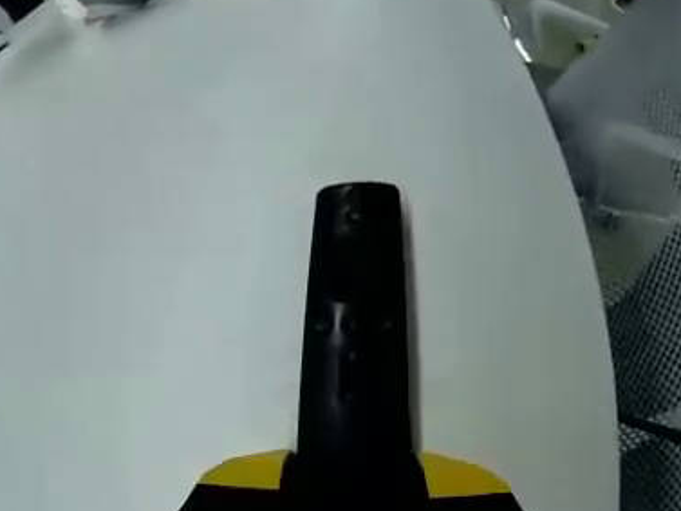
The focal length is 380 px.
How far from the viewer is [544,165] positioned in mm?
193

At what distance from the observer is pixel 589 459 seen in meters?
0.114

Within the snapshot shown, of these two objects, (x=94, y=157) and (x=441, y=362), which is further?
(x=94, y=157)

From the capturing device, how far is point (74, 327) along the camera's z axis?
0.525ft

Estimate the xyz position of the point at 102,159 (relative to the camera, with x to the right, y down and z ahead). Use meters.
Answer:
(-0.166, -0.067, 0.222)

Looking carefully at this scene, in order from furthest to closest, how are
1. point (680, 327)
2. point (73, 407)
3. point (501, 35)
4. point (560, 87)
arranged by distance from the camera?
1. point (501, 35)
2. point (560, 87)
3. point (73, 407)
4. point (680, 327)

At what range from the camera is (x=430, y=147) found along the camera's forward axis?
20.4 cm

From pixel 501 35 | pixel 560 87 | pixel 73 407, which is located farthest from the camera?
pixel 501 35

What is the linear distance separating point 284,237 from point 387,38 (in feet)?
0.665

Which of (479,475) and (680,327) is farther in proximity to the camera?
(680,327)

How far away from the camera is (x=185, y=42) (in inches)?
11.86

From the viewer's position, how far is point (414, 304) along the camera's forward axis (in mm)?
157

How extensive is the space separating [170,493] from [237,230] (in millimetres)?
125

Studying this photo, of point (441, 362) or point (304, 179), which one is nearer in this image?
point (441, 362)

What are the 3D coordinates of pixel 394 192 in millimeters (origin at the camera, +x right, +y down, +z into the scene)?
(24, -28, 165)

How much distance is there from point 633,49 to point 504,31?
0.165 meters

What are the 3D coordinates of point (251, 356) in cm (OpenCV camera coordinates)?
(-3.7, 4.1, 15.0)

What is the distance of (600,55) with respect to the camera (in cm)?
17.0

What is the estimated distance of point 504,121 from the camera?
21.4 centimetres

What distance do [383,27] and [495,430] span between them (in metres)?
0.307

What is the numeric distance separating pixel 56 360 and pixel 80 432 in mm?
42

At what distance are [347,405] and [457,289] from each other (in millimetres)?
74

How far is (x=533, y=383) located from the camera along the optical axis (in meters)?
0.135
